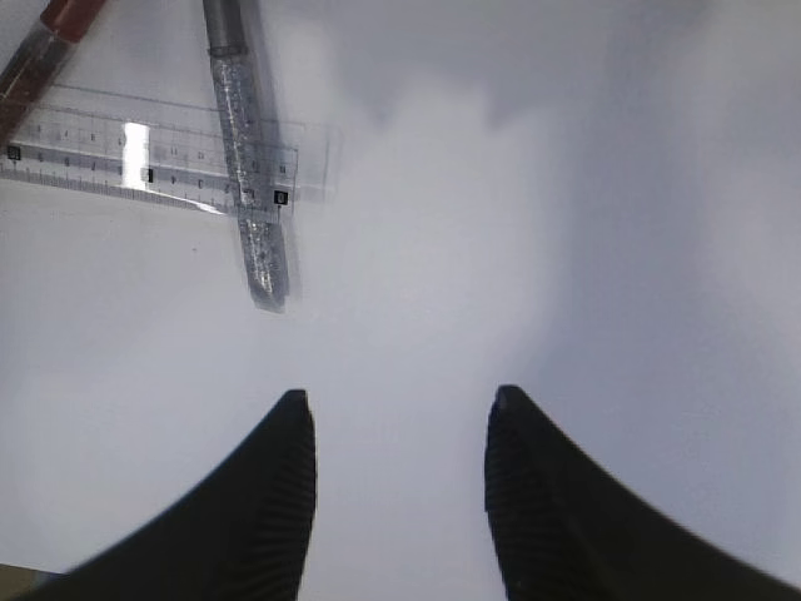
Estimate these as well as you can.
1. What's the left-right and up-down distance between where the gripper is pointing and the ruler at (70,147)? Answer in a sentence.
Centering the claw on the ruler means moving it 0.120 meters to the left and 0.021 meters up.
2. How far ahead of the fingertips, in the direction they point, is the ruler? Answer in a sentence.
The along-axis distance from the fingertips to the ruler works out to 0.136 meters.
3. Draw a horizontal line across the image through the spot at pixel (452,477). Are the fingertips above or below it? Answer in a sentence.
The fingertips appear above the spot at pixel (452,477) in the image.
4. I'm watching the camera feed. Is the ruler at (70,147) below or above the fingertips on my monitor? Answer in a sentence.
In the camera image, the ruler at (70,147) is above the fingertips.
